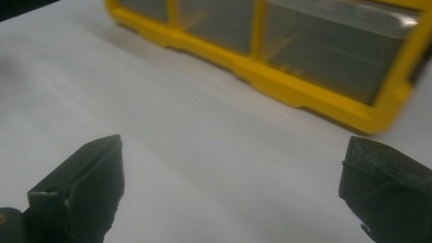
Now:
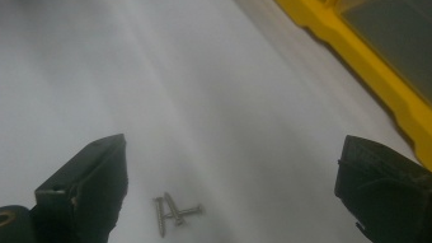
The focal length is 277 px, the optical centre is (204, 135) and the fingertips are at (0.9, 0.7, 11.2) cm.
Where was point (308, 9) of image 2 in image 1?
[162, 34]
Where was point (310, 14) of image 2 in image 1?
[165, 36]
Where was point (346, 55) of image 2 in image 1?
[195, 51]
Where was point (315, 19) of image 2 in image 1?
[168, 37]
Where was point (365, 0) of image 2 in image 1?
[196, 21]
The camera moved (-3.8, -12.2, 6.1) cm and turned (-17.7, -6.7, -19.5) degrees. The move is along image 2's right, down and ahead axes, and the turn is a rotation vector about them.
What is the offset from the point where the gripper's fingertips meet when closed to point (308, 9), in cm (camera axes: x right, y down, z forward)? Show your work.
Match in image 1: (162, 34)
Lens distortion: small
Without the rotation = (162, 34) rotated by (17.7, 6.7, 19.5) degrees = (249, -82)
Shift in y = -82 - 9 = -91 px
Pixels from centre = -82 - 135 = -217 px
Depth = (focal length × move down - pixels from centre × move ahead) / shift = (277 × (-12.2) - (-217) × 6.1) / (-91) = (-3379.4 - (-1323.7)) / (-91) = -2055.7 / (-91) = 22.6 cm
Right of the camera = (x - centre x) × depth / focal length = (308 - 204) × 22.6 / 277 = 8.5 cm
Down from the camera = (y - centre y) × depth / focal length = (9 - 135) × 22.6 / 277 = -10.3 cm
Offset = (right, down, depth) - fingertips = (8.5, -10.3, 22.6) - (0.9, 0.7, 11.2) = (7.6, -11.0, 11.4) cm
Between the fingers? no
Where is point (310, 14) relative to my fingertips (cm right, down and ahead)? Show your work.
Match in image 1: (165, 36)
Lens distortion: small
Without the rotation = (165, 36) rotated by (17.7, 6.7, 19.5) degrees = (251, -78)
Shift in y = -78 - 14 = -92 px
Pixels from centre = -78 - 135 = -213 px
Depth = (focal length × move down - pixels from centre × move ahead) / shift = (277 × (-12.2) - (-213) × 6.1) / (-92) = (-3379.4 - (-1299.3)) / (-92) = -2080.1 / (-92) = 22.6 cm
Right of the camera ≈ 8.8 cm
Down from the camera ≈ -9.9 cm
Offset = (right, down, depth) - fingertips = (8.8, -9.9, 22.6) - (0.9, 0.7, 11.2) = (7.9, -10.6, 11.4) cm
Between the fingers? no
